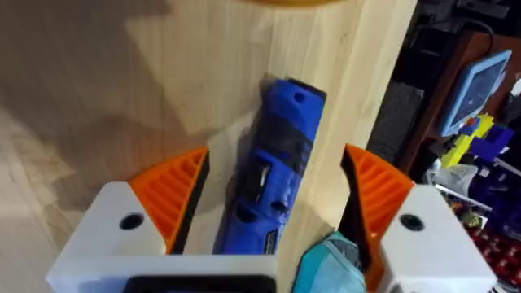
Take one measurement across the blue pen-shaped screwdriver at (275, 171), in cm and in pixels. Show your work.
True size ≈ 4.0 cm
Opposite edges: (247, 163), (301, 179)
Apparent size = sqrt((301 - 247)^2 + (179 - 163)^2) = 56 px
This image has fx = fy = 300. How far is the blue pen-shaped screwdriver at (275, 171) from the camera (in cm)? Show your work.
Depth = focal length * true size / apparent size = 300 * 4.0 / 56 = 21.4 cm
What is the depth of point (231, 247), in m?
0.21
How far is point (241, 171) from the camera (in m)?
0.23
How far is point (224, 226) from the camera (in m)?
0.25
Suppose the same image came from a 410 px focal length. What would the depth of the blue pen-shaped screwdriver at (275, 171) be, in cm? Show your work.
Depth = focal length * true size / apparent size = 410 * 4.0 / 56 = 29.3 cm
